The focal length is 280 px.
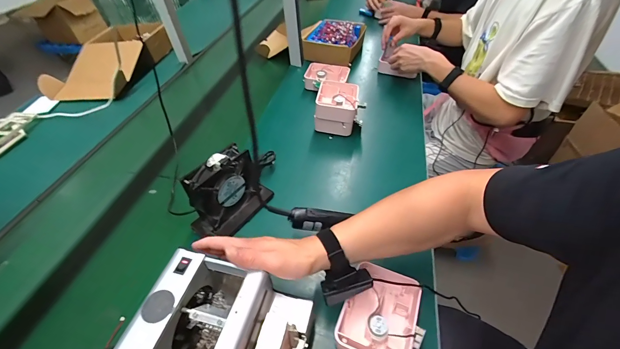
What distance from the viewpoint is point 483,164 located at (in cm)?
87.9

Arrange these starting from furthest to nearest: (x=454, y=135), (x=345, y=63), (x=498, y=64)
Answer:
(x=345, y=63)
(x=454, y=135)
(x=498, y=64)

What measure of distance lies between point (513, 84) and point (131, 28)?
1.335 meters

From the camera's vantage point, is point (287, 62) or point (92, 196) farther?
point (287, 62)

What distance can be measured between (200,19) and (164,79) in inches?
36.35

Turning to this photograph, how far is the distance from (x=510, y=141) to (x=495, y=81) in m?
0.233

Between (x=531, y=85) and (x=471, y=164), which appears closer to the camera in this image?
(x=531, y=85)

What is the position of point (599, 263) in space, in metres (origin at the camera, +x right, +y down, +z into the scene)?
(0.278, 0.086, 0.269)

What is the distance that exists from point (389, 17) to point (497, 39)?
64.8 cm

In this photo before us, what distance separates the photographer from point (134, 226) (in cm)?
65.3

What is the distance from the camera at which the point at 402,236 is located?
1.235ft

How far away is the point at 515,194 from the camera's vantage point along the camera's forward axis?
300mm

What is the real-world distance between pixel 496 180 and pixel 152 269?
0.698m

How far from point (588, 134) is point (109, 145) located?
1714 millimetres

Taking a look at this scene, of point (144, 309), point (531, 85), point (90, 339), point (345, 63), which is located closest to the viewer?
point (144, 309)

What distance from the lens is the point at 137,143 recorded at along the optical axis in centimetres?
76.6

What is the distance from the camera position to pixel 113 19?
1835 mm

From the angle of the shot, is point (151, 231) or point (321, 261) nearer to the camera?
point (321, 261)

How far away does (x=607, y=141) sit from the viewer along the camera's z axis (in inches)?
43.51

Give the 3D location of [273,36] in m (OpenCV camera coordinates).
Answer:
(-0.150, -0.566, 1.149)

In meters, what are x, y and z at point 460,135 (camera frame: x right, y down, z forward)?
(0.458, -0.120, 0.853)

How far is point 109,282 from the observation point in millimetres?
603

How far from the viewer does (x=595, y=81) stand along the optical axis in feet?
4.305
